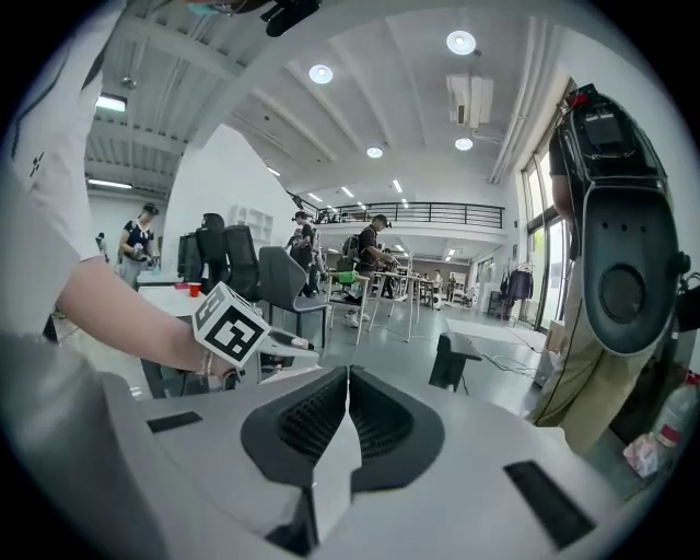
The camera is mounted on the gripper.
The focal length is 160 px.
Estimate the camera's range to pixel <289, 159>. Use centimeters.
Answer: 643cm
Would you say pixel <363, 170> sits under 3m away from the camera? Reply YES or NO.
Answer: NO
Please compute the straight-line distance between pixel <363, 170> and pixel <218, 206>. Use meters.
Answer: 5.99m
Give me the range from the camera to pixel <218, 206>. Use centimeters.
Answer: 247cm
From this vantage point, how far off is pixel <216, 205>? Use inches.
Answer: 95in
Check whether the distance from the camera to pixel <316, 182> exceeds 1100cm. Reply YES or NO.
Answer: NO
